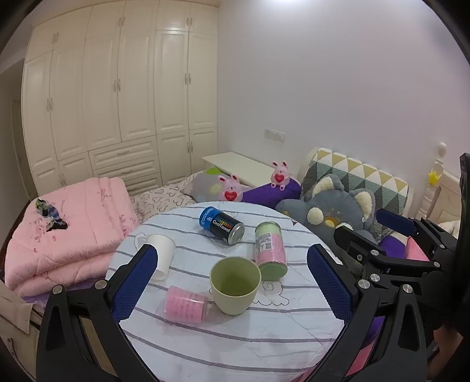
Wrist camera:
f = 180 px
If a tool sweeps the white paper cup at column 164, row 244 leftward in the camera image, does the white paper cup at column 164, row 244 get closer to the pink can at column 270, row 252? no
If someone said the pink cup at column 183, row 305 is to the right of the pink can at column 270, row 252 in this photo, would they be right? no
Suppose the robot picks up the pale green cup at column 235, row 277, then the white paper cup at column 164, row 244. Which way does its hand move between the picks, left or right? left
